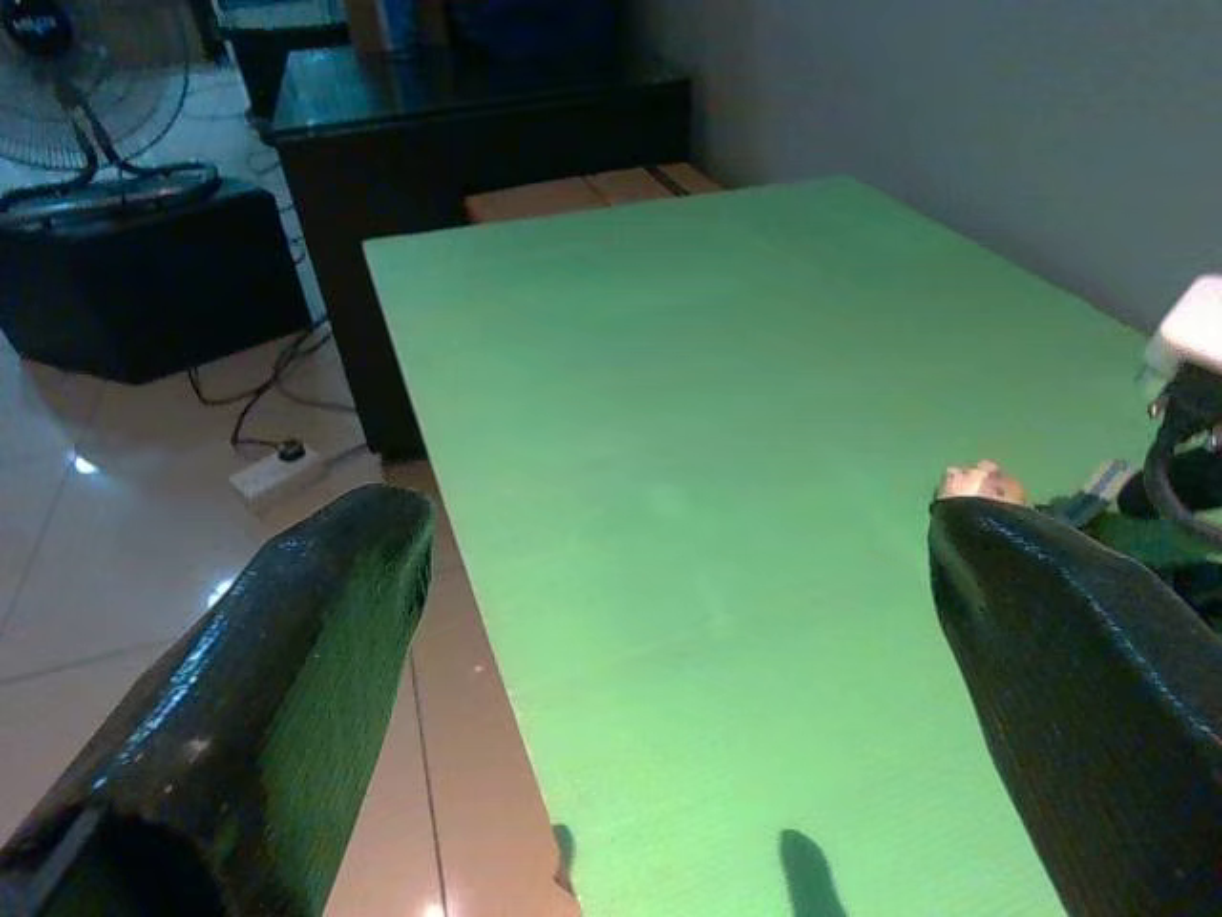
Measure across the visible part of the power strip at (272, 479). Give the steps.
Real span ~ 11.8 cm
Edge pixels: (242, 498), (316, 453)
Span in pixels = sqrt((316 - 242)**2 + (498 - 453)**2) = 87 px
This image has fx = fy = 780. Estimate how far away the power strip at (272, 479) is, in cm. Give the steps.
Depth = focal length * real span / span in pixels = 780 * 11.8 / 87 = 105.8 cm
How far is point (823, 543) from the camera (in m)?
0.361
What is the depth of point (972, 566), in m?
0.088
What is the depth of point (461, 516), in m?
0.369
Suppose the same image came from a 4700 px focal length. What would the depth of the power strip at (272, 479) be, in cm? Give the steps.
Depth = focal length * real span / span in pixels = 4700 * 11.8 / 87 = 637.5 cm
